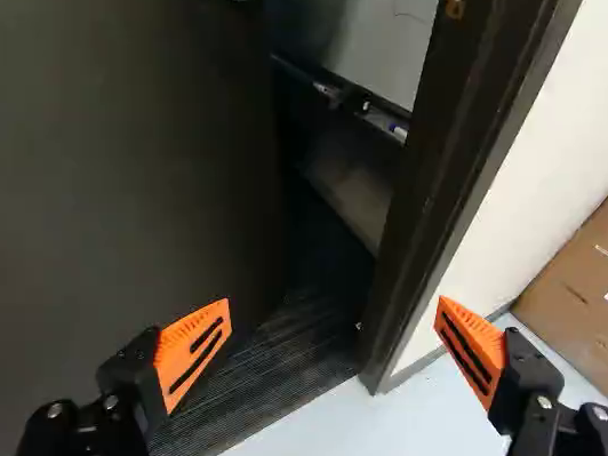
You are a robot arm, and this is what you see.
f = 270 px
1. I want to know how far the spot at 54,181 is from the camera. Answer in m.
0.425
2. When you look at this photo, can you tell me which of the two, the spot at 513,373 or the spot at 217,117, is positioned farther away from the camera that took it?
spot at 217,117
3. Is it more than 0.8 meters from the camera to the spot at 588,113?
No
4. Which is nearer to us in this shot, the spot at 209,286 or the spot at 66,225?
spot at 66,225
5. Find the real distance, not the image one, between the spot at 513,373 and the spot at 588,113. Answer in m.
0.510
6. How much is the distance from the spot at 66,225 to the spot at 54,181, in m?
0.073
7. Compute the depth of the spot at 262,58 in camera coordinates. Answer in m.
0.602
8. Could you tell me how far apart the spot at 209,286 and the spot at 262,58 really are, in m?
0.560
